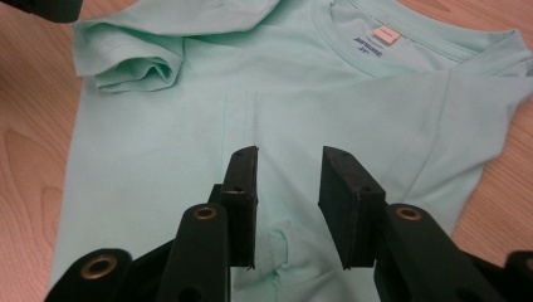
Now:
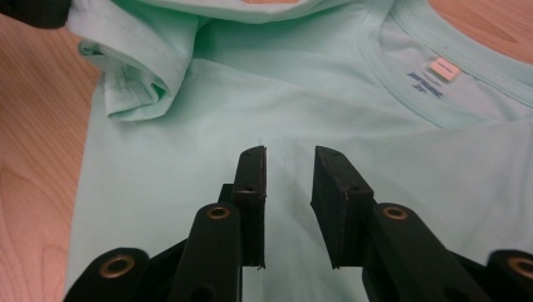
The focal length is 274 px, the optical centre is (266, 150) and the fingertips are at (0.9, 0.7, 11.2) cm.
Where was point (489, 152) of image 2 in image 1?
[416, 95]
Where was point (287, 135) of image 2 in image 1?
[249, 91]
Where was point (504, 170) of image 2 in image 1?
[431, 108]
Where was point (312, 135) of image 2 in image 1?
[270, 91]
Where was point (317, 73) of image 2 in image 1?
[276, 42]
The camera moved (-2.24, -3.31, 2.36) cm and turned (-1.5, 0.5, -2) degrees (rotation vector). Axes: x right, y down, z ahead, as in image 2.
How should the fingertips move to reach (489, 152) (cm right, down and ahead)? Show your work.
Match in image 1: (416, 95)
Lens distortion: small
Without the rotation = (416, 95) rotated by (1.5, -0.5, 2) degrees = (416, 93)
Parallax in x = 416 - 489 = -73 px
Pixels from centre = 416 - 266 = 150 px
Depth = (focal length · move right - pixels from centre · move ahead) / parallax = (274 · (-2.24) - 150 · 2.36) / (-73) = (-613.76 - 354) / (-73) = -967.76 / (-73) = 13.3 cm
Right of the camera ≈ 11.0 cm
Down from the camera ≈ 0.1 cm
Offset = (right, down, depth) - fingertips = (11.0, 0.1, 13.3) - (0.9, 0.7, 11.2) = (10.1, -0.6, 2.1) cm
Between the fingers? no
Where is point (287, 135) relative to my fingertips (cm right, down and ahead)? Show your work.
Match in image 1: (249, 91)
Lens distortion: small
Without the rotation = (249, 91) rotated by (1.5, -0.5, 2) degrees = (249, 83)
Parallax in y = 83 - 135 = -52 px
Pixels from centre = 83 - 150 = -67 px
Depth = (focal length · move down - pixels from centre · move ahead) / parallax = (274 · (-3.31) - (-67) · 2.36) / (-52) = (-906.94 - (-158.12)) / (-52) = -748.82 / (-52) = 14.4 cm
Right of the camera = (x - centre x) · depth / focal length = (287 - 266) · 14.4 / 274 = 1.1 cm
Down from the camera = (y - centre y) · depth / focal length = (135 - 150) · 14.4 / 274 = -0.8 cm
Offset = (right, down, depth) - fingertips = (1.1, -0.8, 14.4) - (0.9, 0.7, 11.2) = (0.2, -1.5, 3.2) cm
Between the fingers? no
